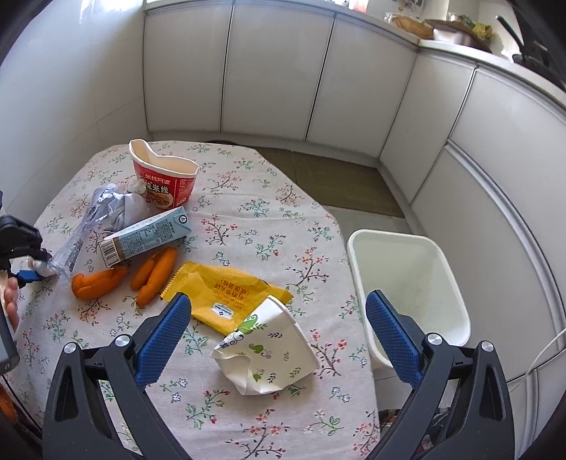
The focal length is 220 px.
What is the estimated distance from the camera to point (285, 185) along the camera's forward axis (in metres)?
0.40

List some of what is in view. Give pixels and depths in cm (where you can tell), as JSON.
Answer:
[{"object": "white bin", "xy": [357, 248]}, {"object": "crumpled paper cup", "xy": [269, 350], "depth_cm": 17.5}, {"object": "yellow wrapper", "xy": [219, 290], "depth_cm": 23.1}]

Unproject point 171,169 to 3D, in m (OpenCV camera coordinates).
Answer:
(-0.140, -0.084, 0.251)

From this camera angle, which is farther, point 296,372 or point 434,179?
point 434,179

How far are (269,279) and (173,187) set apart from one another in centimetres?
17.3

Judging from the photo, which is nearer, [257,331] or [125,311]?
[257,331]

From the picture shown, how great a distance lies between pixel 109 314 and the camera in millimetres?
187

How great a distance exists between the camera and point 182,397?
15.2 cm

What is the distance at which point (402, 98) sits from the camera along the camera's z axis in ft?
2.45

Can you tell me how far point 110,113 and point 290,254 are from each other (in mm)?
857

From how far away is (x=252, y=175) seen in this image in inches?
15.76

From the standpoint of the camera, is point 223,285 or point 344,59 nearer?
point 223,285

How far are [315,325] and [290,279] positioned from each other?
0.07 m

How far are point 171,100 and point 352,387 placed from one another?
3.711 feet

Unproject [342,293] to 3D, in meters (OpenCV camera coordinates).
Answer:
(0.080, 0.075, 0.258)

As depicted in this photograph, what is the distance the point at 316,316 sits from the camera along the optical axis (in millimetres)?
236

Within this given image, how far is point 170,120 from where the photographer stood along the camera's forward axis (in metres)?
0.85

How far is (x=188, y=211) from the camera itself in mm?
314
